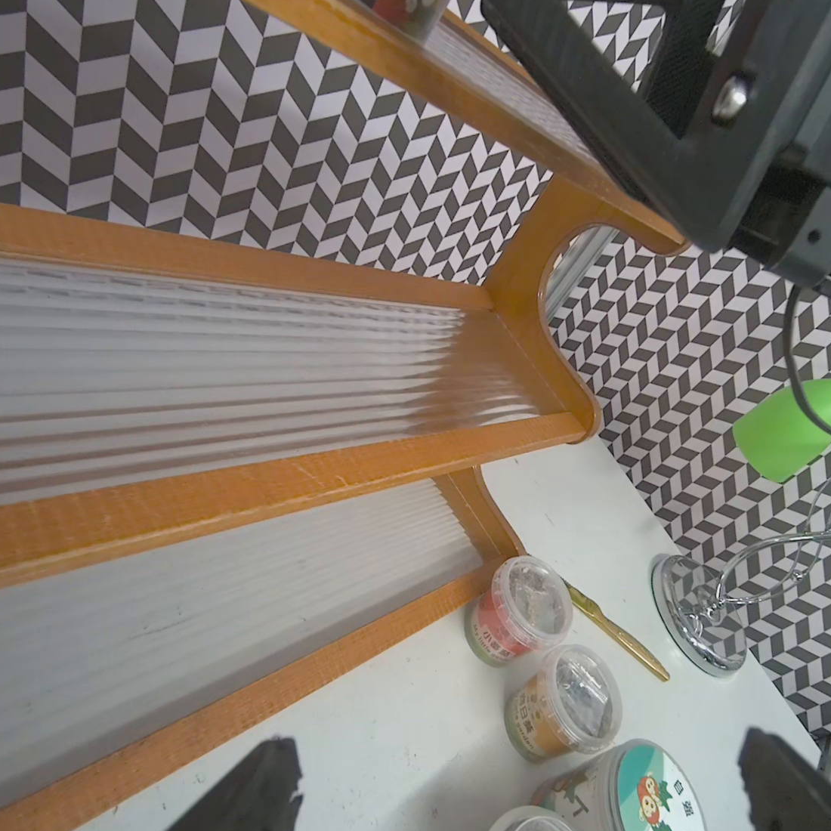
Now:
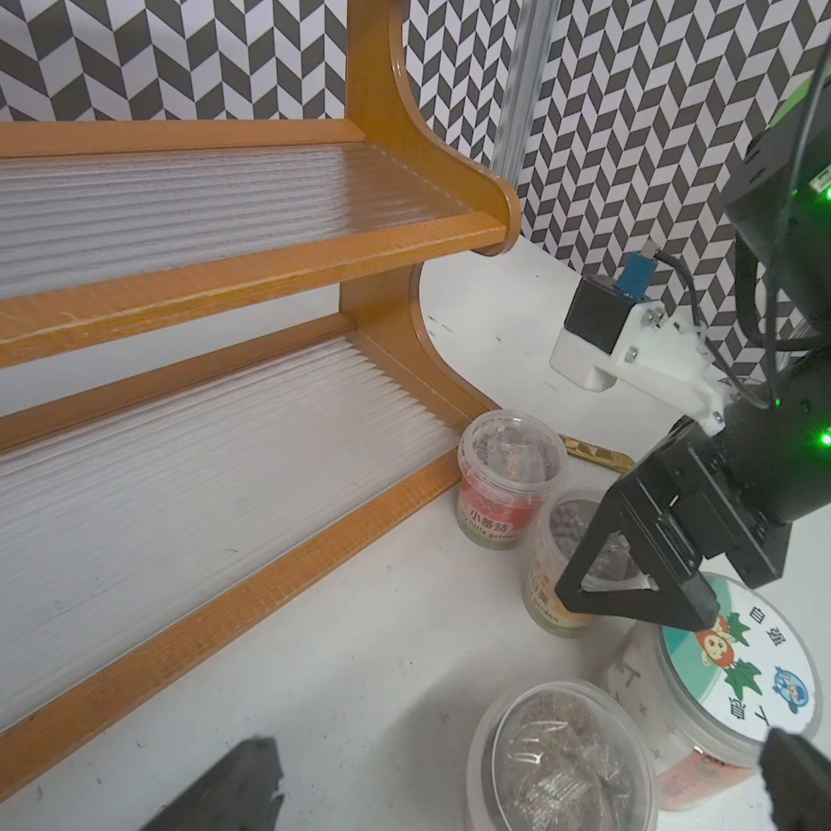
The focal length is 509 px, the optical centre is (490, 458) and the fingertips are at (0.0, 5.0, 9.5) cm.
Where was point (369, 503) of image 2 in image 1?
[412, 604]
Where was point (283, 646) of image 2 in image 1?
[324, 714]
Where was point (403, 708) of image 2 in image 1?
[405, 795]
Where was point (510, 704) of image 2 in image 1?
[513, 826]
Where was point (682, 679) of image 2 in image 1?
[625, 827]
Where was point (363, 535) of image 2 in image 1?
[402, 631]
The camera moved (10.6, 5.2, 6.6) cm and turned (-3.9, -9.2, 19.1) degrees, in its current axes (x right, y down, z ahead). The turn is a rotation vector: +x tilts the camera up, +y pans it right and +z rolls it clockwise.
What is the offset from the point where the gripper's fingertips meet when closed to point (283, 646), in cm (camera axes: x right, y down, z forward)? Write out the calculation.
Match in image 1: (324, 714)
Lens distortion: small
Without the rotation = (324, 714) rotated by (3.9, 9.2, -19.1) degrees = (494, 691)
Disparity in x = 494 - 283 = 211 px
Pixels from centre = 494 - 490 = 4 px
Depth = (focal length * move right - pixels from centre * move ahead) / disparity = (509 * 10.6 - 4 * 6.6) / 211 = (5395.4 - 26.4) / 211 = 5369 / 211 = 25.4 cm
Right of the camera ≈ -10.5 cm
Down from the camera ≈ 8.8 cm
From the fingertips = (right, down, depth) - fingertips = (-10.5, 8.8, 25.4) - (0.0, 5.0, 9.5) = (-10.5, 3.8, 15.9) cm
Between the fingers? no
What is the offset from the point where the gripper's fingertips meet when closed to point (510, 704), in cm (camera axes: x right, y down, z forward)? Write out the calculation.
Match in image 1: (513, 826)
Lens distortion: small
Without the rotation = (513, 826) rotated by (3.9, 9.2, -19.1) degrees = (706, 748)
Disparity in x = 706 - 510 = 196 px
Pixels from centre = 706 - 490 = 216 px
Depth = (focal length * move right - pixels from centre * move ahead) / disparity = (509 * 10.6 - 216 * 6.6) / 196 = (5395.4 - 1425.6) / 196 = 3969.8 / 196 = 20.3 cm
Right of the camera ≈ 0.7 cm
Down from the camera ≈ 9.2 cm
From the fingertips = (right, down, depth) - fingertips = (0.7, 9.2, 20.3) - (0.0, 5.0, 9.5) = (0.7, 4.2, 10.8) cm
Between the fingers? no
